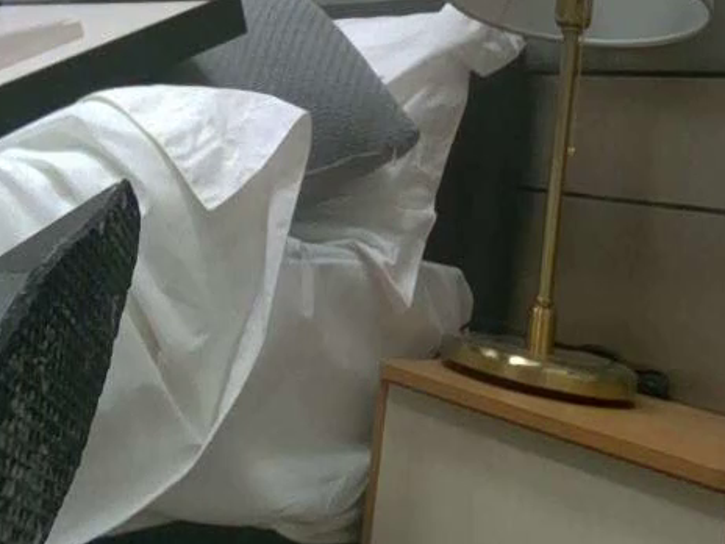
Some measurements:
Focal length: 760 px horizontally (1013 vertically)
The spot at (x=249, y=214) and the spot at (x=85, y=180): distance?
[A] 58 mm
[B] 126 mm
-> B
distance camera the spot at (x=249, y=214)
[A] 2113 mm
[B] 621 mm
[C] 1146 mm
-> B
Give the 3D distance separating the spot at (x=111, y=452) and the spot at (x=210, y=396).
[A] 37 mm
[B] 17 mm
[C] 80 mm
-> C
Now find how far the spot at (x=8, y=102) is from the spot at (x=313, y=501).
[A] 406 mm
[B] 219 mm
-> A
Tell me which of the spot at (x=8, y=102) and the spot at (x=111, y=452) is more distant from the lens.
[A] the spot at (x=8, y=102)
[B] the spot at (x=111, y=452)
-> A
